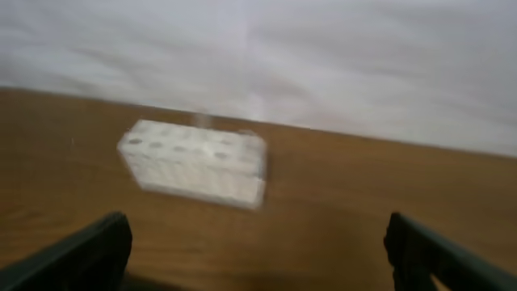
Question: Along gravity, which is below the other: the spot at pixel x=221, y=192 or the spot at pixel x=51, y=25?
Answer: spot at pixel x=221, y=192

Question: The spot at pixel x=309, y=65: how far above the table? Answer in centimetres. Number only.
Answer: 12.7

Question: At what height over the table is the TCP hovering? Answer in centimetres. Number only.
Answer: 23.5

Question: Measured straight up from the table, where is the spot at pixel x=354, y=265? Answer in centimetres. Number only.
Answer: 0.0

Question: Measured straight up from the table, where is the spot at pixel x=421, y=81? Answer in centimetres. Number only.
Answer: 12.0

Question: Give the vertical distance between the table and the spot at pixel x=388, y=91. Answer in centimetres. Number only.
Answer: 9.7

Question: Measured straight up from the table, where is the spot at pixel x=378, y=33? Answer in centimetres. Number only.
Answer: 18.4

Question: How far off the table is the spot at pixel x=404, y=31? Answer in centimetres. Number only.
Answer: 19.0

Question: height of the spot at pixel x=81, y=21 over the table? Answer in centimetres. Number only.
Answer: 16.4

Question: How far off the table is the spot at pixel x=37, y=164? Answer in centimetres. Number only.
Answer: 0.0

